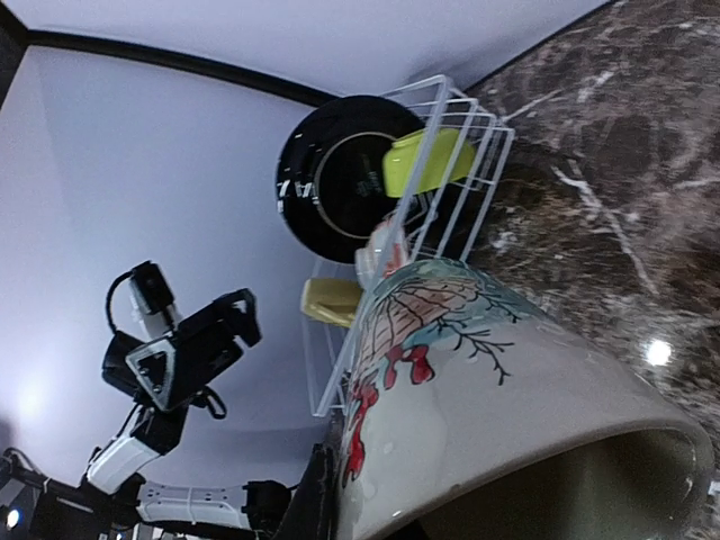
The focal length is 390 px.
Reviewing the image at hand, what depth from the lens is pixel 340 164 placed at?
0.442 metres

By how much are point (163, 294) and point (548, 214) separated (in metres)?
0.392

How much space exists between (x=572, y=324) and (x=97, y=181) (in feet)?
2.683

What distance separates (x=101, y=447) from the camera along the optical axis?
67.6cm

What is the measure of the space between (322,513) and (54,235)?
839 millimetres

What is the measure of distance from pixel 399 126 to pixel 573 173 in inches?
8.85

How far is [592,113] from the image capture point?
0.276 meters

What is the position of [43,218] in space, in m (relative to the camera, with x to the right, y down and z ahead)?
(-0.637, -0.108, 0.622)

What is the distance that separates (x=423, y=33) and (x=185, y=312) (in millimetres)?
650

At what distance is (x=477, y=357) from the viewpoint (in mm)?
78

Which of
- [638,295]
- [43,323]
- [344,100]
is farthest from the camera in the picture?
[43,323]

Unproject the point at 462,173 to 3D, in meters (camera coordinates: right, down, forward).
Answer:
(0.113, -0.097, 0.365)

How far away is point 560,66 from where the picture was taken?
326 millimetres

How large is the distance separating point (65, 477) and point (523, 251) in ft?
3.377

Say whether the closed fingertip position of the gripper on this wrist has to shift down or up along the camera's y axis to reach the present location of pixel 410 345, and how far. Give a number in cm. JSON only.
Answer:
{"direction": "up", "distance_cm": 3.3}

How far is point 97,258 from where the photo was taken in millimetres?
664

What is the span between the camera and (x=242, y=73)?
0.700 metres

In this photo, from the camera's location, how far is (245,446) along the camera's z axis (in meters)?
0.762

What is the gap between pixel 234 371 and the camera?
29.54 inches

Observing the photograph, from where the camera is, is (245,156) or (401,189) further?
(245,156)

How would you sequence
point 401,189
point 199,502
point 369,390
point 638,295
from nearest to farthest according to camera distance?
1. point 369,390
2. point 638,295
3. point 401,189
4. point 199,502

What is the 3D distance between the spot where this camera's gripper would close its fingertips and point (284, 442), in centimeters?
77.6

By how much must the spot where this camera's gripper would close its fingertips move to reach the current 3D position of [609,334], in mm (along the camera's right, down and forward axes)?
(179, -8, 129)

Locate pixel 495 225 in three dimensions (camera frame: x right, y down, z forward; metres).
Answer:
(0.158, -0.049, 0.396)

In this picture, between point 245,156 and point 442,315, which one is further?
point 245,156

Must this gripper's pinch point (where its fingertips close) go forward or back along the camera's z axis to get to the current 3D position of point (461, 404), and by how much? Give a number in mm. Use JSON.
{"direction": "back", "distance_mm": 28}

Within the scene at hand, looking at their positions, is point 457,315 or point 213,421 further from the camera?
point 213,421
